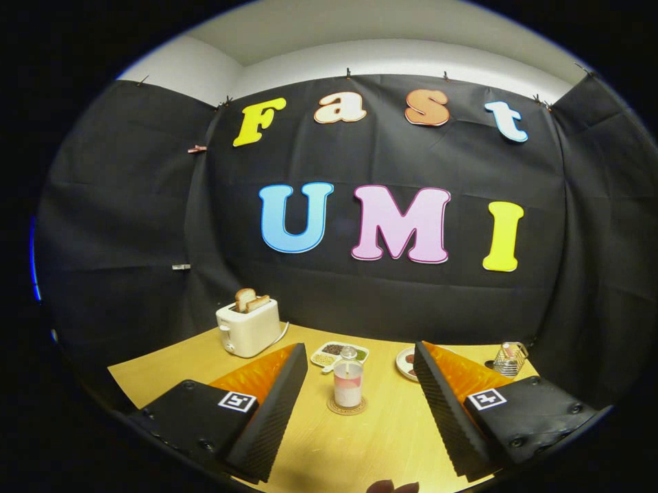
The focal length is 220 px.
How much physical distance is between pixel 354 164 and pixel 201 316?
1171mm

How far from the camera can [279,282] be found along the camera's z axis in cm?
90.6

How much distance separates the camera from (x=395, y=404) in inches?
14.76

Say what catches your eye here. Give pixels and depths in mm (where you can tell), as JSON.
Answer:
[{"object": "plate", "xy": [405, 363], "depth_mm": 554}, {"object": "wire-like holder", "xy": [510, 357]}, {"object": "round brown coaster", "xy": [347, 411], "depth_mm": 348}, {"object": "white toaster", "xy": [248, 329], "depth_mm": 581}, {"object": "wooden table", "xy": [358, 445]}]

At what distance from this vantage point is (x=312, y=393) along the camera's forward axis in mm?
421

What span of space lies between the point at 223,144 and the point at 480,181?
1.260m

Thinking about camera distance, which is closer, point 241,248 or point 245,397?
point 245,397

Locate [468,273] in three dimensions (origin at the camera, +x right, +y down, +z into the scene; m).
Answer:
(0.478, 0.105, 0.664)

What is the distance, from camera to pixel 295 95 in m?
0.890

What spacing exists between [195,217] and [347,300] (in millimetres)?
930

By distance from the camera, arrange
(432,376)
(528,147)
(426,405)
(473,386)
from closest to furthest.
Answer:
(473,386) < (432,376) < (426,405) < (528,147)

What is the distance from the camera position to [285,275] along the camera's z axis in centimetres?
89.5

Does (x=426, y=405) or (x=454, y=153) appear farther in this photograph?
(x=454, y=153)

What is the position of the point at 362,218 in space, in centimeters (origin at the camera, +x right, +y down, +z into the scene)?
(11.8, -11.6, 78.4)

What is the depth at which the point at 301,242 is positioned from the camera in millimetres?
865

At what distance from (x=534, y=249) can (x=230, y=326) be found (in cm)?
106.7

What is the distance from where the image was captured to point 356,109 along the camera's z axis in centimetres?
78.9

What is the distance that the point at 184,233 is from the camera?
3.425 feet
